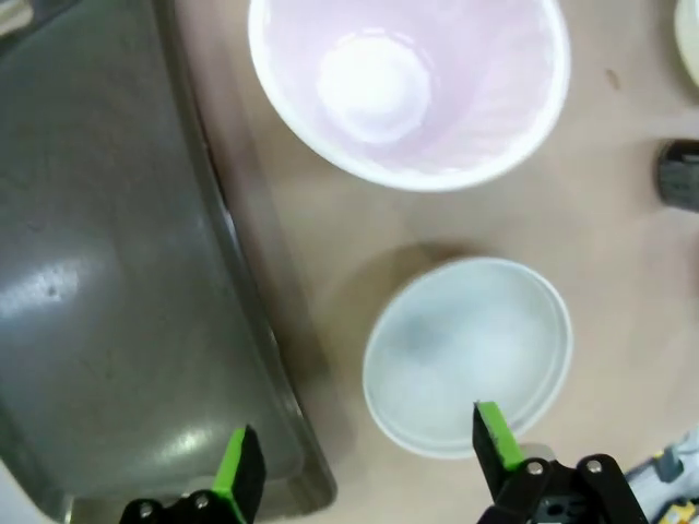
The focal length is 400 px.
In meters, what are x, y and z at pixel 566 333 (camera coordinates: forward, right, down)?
(0.186, 0.115, 0.034)

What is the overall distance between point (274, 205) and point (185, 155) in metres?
0.056

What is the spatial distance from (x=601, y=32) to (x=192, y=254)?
0.964ft

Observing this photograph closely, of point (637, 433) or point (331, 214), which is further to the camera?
point (637, 433)

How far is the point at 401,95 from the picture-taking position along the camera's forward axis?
0.643 ft

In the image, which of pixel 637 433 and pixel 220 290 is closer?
pixel 220 290

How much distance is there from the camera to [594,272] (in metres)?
0.229

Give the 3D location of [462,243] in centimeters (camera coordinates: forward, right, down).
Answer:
(21.8, 6.4, -1.4)

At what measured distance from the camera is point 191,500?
94 millimetres

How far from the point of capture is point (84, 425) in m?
0.230

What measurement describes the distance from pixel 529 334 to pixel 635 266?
10.2 cm

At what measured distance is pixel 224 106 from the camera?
19.1 cm

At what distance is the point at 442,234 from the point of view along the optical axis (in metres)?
0.216

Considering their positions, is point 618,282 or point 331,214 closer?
point 331,214

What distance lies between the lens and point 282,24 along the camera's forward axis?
10.9 cm

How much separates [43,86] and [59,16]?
0.048 meters

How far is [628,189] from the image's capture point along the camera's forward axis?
217mm

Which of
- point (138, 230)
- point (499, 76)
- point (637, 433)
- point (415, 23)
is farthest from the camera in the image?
point (637, 433)

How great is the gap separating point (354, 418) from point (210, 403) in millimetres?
92

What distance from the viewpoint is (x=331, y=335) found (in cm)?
22.6

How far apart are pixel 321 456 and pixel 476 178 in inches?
7.34

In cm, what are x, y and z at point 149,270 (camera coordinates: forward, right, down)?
(20.7, -11.4, 0.1)

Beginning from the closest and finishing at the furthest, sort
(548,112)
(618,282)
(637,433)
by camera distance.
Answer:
(548,112), (618,282), (637,433)
